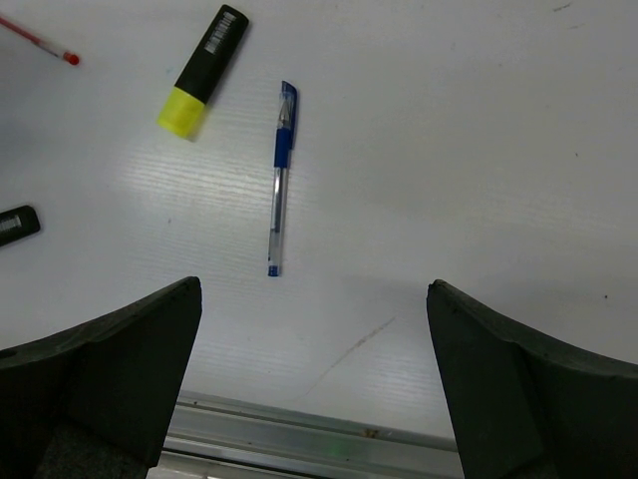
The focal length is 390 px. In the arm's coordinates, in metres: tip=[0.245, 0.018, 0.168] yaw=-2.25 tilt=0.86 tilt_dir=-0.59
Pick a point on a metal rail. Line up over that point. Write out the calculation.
Metal rail: pixel (329, 439)
Where the gripper would land: (342, 259)
Offset right in the picture ≈ -0.010 m
Offset up in the picture ≈ -0.150 m
Picture right, in the arm's axes = (cos(yaw), sin(yaw)) = (cos(-2.25), sin(-2.25)) = (-0.628, -0.778)
Picture up, in the arm's axes = (-sin(yaw), cos(yaw)) = (0.778, -0.628)
Move = offset right × picture right + offset up × picture up = -0.010 × (-0.628, -0.778) + (-0.150) × (0.778, -0.628) = (-0.110, 0.102) m
Target = tip + move = (0.245, 0.018) + (-0.110, 0.102) = (0.135, 0.120) m
Distance to move = √((-0.110)² + 0.102²) = 0.150 m
Lined up before moving (within 0.02 m)? 0.150 ≥ 0.02, so no
